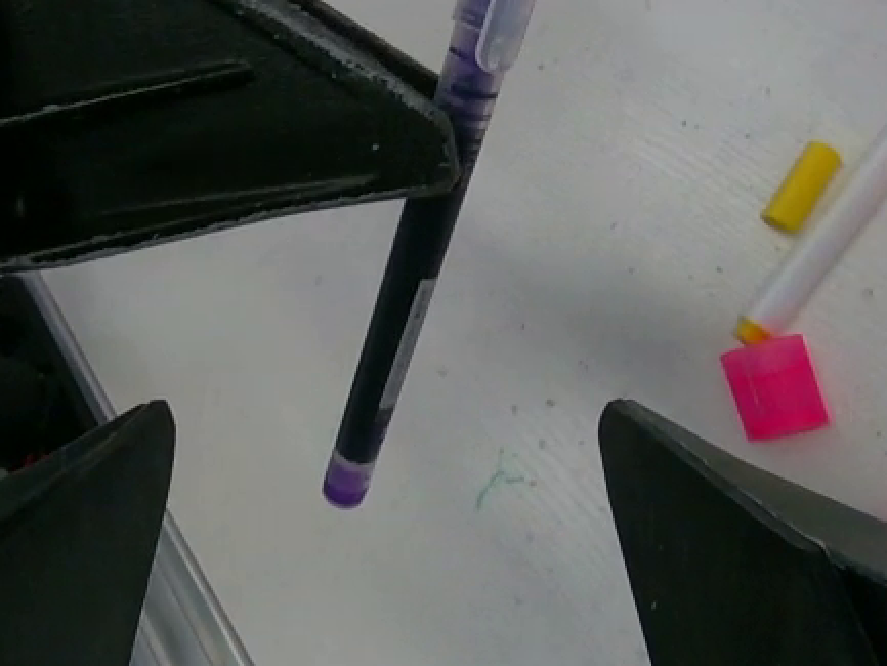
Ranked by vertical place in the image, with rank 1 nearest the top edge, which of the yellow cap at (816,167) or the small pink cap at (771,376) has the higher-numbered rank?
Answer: The small pink cap.
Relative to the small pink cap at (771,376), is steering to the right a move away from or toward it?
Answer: Toward.
